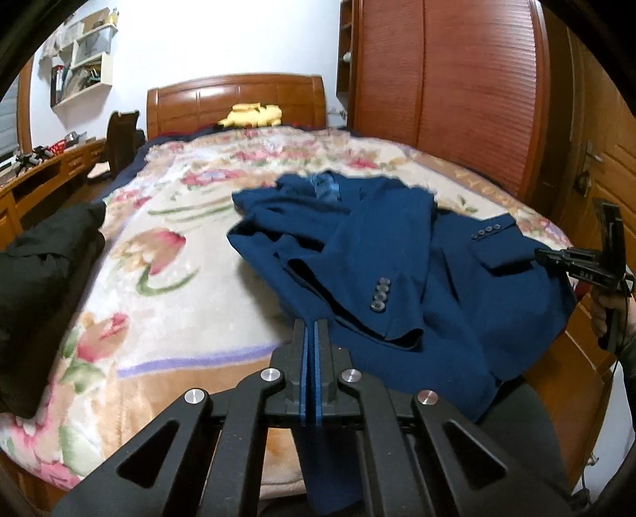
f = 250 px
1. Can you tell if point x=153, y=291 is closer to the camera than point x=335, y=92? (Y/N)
Y
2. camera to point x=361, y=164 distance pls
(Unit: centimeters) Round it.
79 centimetres
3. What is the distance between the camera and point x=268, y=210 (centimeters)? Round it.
36 centimetres
